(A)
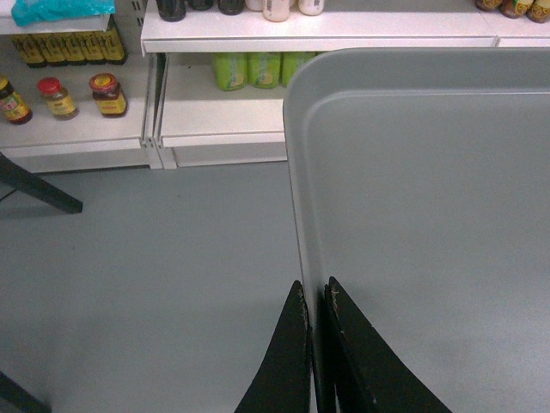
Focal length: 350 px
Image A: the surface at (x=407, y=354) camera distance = 0.095 meters
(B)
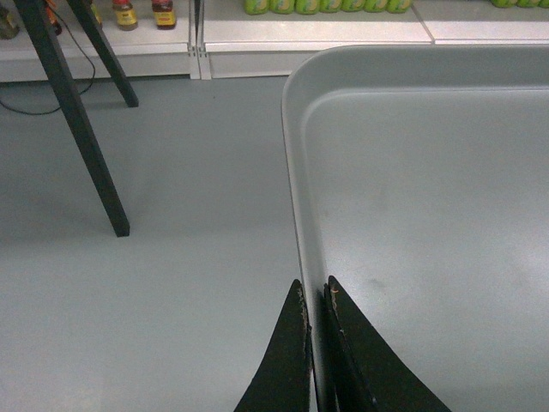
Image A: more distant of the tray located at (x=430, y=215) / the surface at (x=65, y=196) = the surface at (x=65, y=196)
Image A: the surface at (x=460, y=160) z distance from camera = 0.134 meters
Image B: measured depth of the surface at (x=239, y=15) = 1.381 meters
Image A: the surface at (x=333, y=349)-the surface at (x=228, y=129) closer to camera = the surface at (x=333, y=349)
